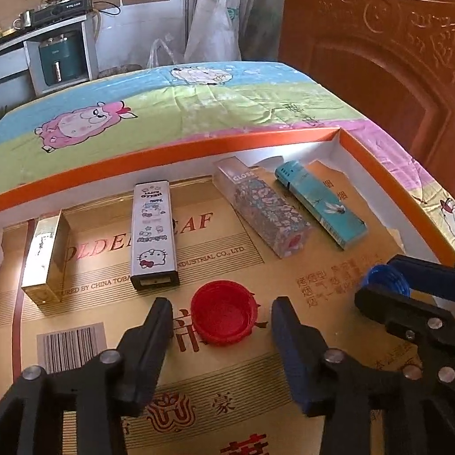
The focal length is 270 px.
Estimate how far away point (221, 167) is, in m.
0.183
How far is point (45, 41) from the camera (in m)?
0.950
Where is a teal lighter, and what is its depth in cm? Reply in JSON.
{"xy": [341, 222], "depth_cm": 16.3}
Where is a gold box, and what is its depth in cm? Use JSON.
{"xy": [43, 279], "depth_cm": 11.8}
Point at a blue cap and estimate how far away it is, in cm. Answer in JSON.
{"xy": [380, 275], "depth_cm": 13.6}
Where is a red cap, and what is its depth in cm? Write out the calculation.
Position in the image: (225, 308)
Endpoints: (192, 316), (257, 308)
Size in the image = sqrt((257 - 192)^2 + (316 - 308)^2) = 65 px
Real size: about 3.0 cm
Distance = focal length * real size / size in the image = 270 * 3.0 / 65 = 12.5 cm
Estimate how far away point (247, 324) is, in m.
0.122
